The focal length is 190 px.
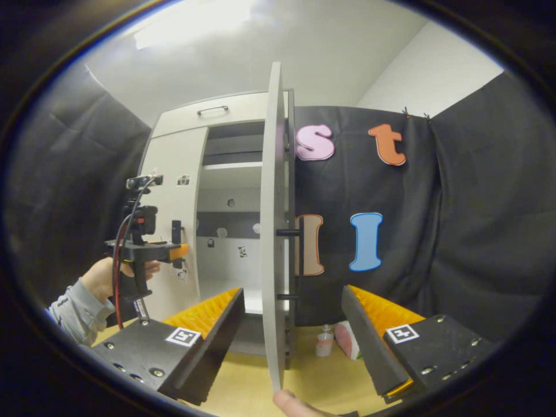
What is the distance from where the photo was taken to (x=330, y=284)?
2.630 feet

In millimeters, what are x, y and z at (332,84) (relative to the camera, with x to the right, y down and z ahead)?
(651, -1805, 1790)

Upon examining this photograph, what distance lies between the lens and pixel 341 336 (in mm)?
566

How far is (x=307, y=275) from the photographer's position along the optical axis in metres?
0.818

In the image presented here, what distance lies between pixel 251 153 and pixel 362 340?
32.74 inches

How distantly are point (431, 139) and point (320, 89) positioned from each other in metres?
1.808

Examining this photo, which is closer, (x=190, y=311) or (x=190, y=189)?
(x=190, y=311)

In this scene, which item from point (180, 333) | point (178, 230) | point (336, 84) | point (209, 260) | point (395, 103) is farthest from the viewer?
point (336, 84)

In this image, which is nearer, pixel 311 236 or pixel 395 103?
pixel 311 236

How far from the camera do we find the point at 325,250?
82.0 centimetres

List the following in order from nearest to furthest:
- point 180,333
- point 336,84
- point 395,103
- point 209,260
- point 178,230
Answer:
point 180,333 → point 178,230 → point 209,260 → point 395,103 → point 336,84

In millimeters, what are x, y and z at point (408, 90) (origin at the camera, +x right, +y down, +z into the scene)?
(1097, -1196, 985)

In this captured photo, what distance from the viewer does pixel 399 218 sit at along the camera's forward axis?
76.8 cm

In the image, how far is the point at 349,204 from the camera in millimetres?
818

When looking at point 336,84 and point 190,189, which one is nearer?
point 190,189

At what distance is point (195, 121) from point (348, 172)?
28.04 inches

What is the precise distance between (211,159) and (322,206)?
0.580m

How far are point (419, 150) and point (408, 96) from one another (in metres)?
0.874

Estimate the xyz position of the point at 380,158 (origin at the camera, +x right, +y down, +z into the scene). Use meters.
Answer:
(0.512, -0.288, 0.803)

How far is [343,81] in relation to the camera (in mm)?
1707

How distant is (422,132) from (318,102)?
1908 millimetres

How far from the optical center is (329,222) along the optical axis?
2.716 ft

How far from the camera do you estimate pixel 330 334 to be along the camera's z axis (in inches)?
20.83
